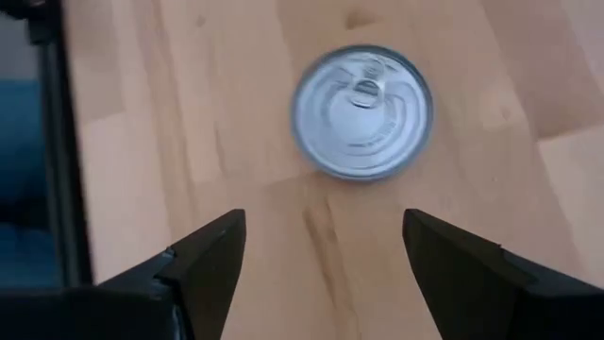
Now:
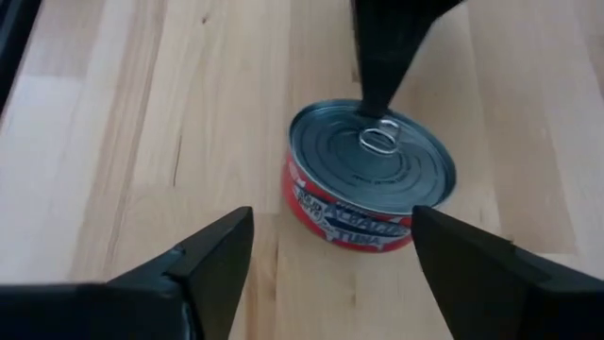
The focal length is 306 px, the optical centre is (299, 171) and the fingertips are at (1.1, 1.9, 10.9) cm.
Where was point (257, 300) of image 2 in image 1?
[323, 243]
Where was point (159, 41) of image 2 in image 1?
[170, 54]
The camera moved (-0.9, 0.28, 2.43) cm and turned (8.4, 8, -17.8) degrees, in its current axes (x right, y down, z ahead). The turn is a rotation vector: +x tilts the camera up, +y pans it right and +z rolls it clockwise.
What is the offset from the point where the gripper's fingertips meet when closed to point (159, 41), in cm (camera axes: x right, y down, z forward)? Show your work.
Match in image 1: (170, 54)
Lens distortion: small
Without the rotation = (170, 54) rotated by (-8.4, -8, 17.8) degrees = (162, 57)
Parallax in y = 57 - 41 = 16 px
Pixels from centre = 57 - 171 = -114 px
Depth = (focal length * move down - pixels from centre * move ahead) / parallax = (306 * 0.28 - (-114) * 2.43) / 16 = (85.68 - (-277.02)) / 16 = 362.7 / 16 = 22.7 cm
Right of the camera = (x - centre x) * depth / focal length = (159 - 299) * 22.7 / 306 = -10.4 cm
Down from the camera = (y - centre y) * depth / focal length = (41 - 171) * 22.7 / 306 = -9.6 cm
Offset = (right, down, depth) - fingertips = (-10.4, -9.6, 22.7) - (1.1, 1.9, 10.9) = (-11.5, -11.5, 11.8) cm
Between the fingers? no
